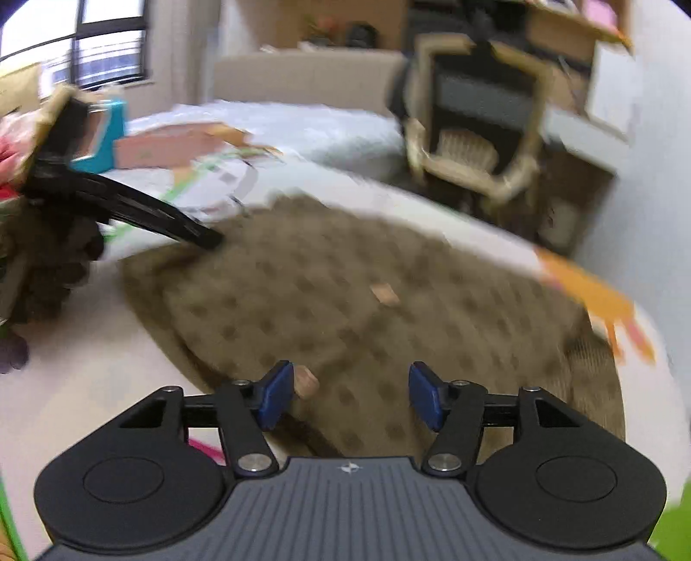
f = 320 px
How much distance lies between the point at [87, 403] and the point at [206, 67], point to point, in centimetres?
Approximately 285.3 centimetres
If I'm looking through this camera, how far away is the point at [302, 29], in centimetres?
Approximately 187.1 centimetres
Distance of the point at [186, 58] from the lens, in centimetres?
Approximately 189.4 centimetres
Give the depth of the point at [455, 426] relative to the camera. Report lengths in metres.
Approximately 0.070 metres
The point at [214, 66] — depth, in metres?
Approximately 2.020 metres
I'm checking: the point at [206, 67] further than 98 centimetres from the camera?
Yes
